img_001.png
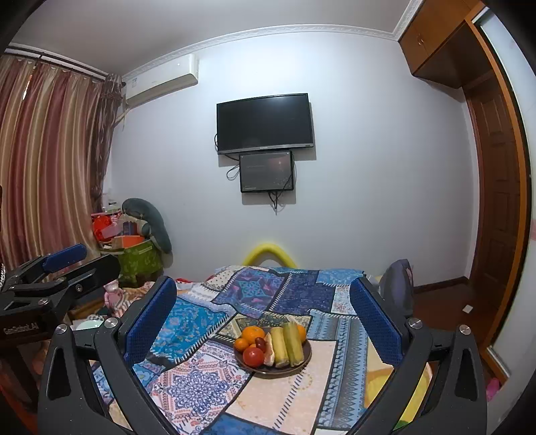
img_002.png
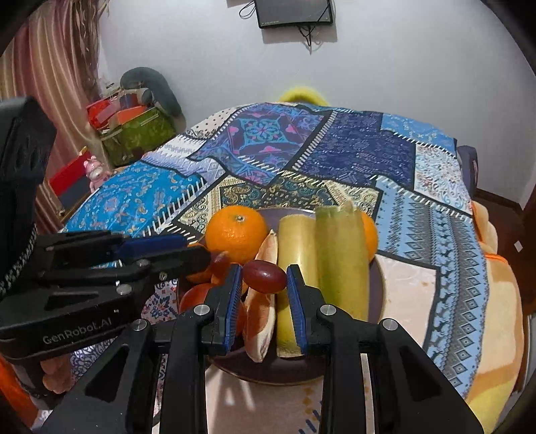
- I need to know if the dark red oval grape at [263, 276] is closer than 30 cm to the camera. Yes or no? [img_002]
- yes
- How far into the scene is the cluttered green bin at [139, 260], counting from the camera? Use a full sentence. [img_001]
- From the lens, the cluttered green bin at [139, 260] is about 148 cm away.
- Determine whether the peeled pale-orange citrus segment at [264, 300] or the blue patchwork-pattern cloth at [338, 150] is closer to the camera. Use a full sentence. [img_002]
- Of the peeled pale-orange citrus segment at [264, 300] and the blue patchwork-pattern cloth at [338, 150], the camera is closer to the peeled pale-orange citrus segment.
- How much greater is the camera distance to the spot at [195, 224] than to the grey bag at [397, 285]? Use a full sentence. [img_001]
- The distance from the camera to the spot at [195, 224] minus the distance to the grey bag at [397, 285] comes out to 47 cm.
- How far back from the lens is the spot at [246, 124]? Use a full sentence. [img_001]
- Measured from the camera, the spot at [246, 124] is 144 cm away.
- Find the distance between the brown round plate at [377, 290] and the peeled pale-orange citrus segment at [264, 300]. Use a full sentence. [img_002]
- Taking depth into account, the brown round plate at [377, 290] and the peeled pale-orange citrus segment at [264, 300] are 10 cm apart.
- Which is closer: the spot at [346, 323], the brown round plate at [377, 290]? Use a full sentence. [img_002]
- Depth-wise, of the spot at [346, 323] and the brown round plate at [377, 290], the nearer is the spot at [346, 323].
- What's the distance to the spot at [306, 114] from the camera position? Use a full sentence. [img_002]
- The distance from the camera to the spot at [306, 114] is 44 cm.
